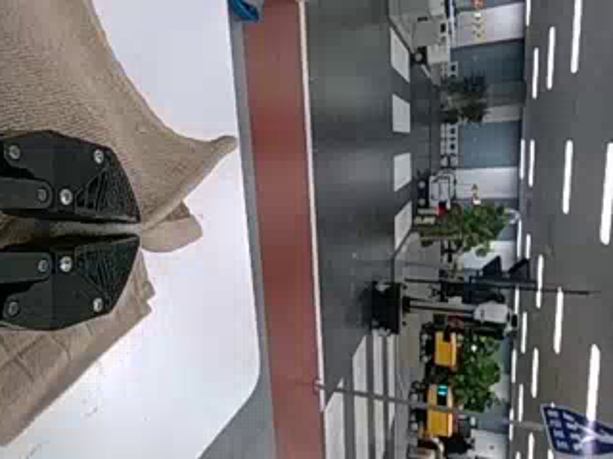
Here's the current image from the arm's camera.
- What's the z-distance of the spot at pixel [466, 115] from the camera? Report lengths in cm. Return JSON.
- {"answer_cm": 1346.7}
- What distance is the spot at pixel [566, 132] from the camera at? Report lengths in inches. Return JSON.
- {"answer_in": 303.7}
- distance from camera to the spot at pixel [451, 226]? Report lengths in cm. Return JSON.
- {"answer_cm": 844.4}
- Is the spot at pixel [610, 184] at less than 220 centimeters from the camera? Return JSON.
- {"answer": false}
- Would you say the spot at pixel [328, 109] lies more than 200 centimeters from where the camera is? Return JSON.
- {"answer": true}
